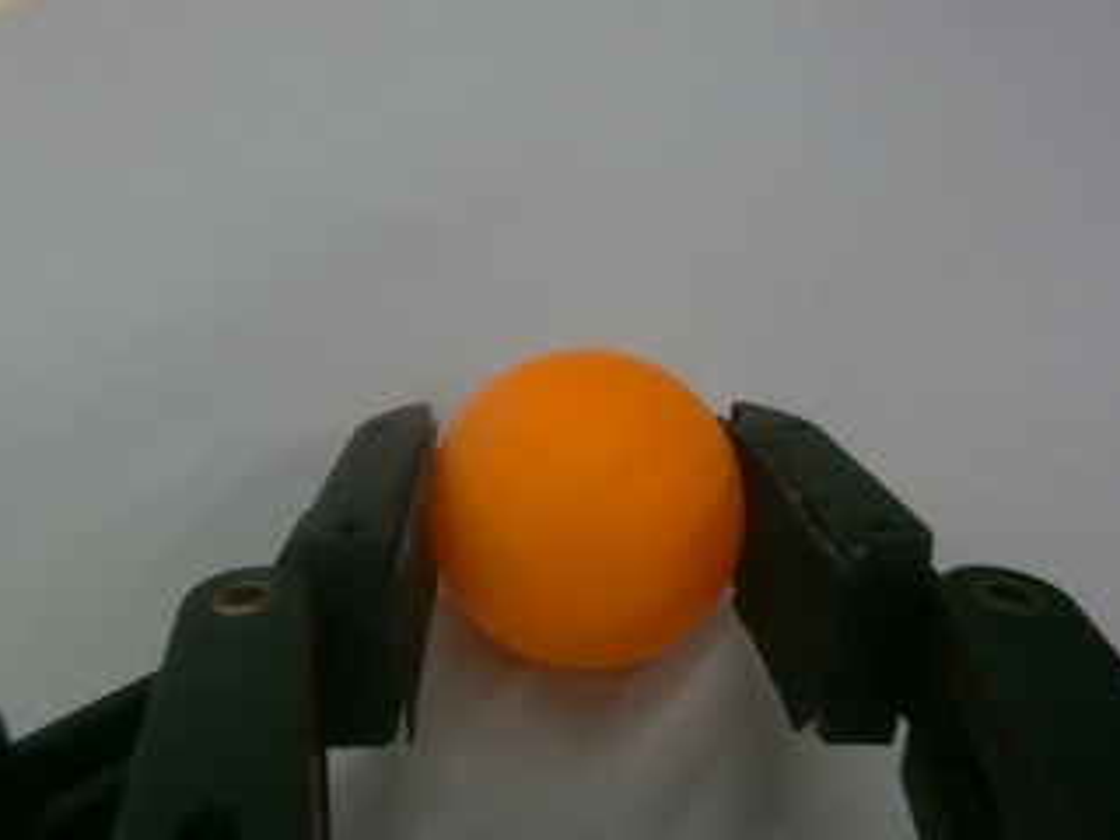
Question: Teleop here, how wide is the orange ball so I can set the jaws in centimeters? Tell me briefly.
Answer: Probably around 3.3 centimetres.

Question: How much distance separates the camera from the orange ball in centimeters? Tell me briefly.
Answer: Its depth is about 7.0 centimetres.

